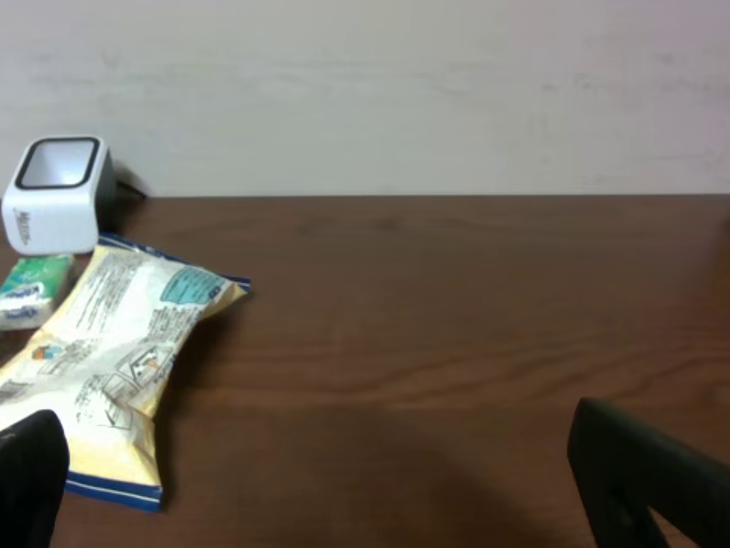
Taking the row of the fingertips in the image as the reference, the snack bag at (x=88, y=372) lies above it.
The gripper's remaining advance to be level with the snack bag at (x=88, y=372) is 0.164 m.
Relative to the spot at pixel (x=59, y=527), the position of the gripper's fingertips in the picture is higher.
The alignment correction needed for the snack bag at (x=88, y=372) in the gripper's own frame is 0.129 m to the left and 0.101 m down.
